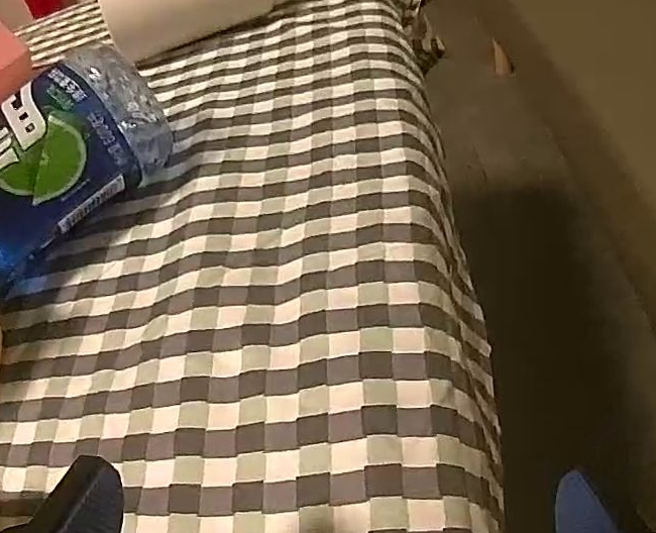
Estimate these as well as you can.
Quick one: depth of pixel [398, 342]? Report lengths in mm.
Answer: 191
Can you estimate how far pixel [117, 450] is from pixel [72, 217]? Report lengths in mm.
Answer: 105
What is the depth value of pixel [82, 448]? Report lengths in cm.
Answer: 19.2
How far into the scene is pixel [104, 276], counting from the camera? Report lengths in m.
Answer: 0.247
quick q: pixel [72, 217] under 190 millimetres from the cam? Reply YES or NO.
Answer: NO
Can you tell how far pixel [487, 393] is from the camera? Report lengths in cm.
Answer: 19.9
